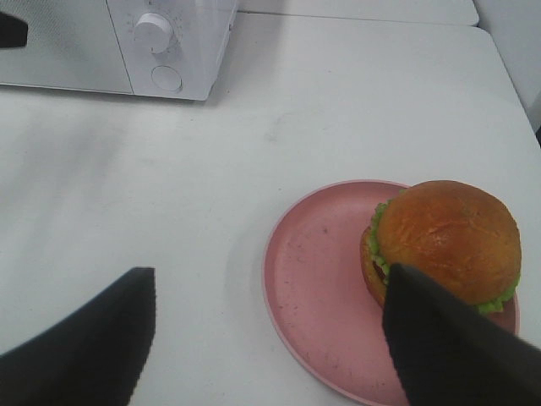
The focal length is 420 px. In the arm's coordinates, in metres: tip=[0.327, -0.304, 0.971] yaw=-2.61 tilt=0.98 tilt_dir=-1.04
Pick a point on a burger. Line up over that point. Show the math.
Burger: at (444, 241)
Where the gripper would land: below the picture
Offset right in the picture ≈ 0.122 m
Offset up in the picture ≈ 0.089 m
Picture right, in the arm's axes = (cos(yaw), sin(yaw)) = (cos(-2.61), sin(-2.61)) = (-0.862, -0.507)
Picture up, in the arm's axes = (-sin(yaw), cos(yaw)) = (0.507, -0.862)
Move = offset right * picture right + offset up * picture up = 0.122 * (-0.862, -0.507) + 0.089 * (0.507, -0.862) = (-0.060, -0.139) m
Target = tip + move = (0.327, -0.304) + (-0.060, -0.139) = (0.267, -0.443) m
Distance to move = sqrt((-0.060)^2 + (-0.139)^2) = 0.151 m
Lined up before moving (within 0.02 m)? 0.151 >= 0.02, so no
